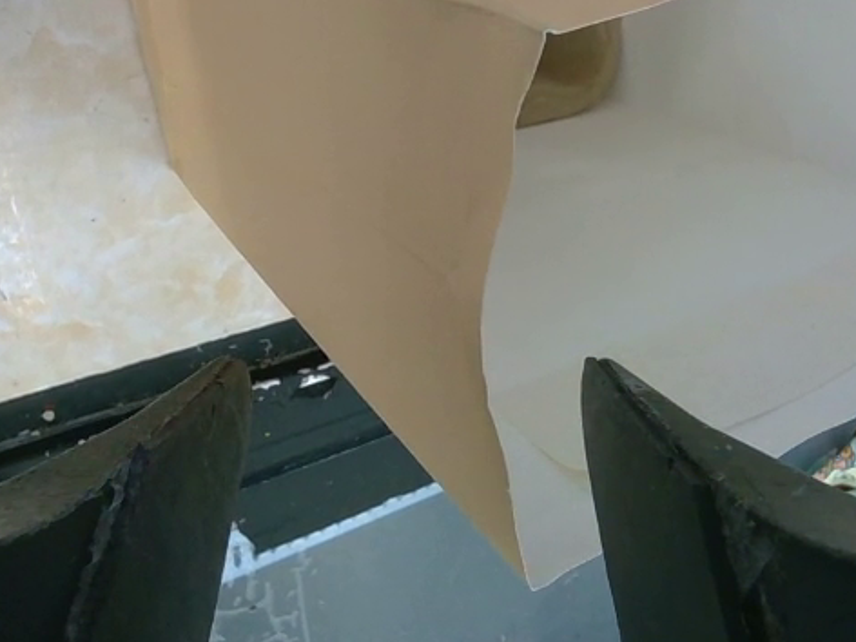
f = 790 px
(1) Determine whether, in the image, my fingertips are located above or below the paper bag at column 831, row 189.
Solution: Below.
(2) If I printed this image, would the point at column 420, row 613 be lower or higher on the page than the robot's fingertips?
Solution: Lower.
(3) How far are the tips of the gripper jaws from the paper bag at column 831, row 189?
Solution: ~204 mm.
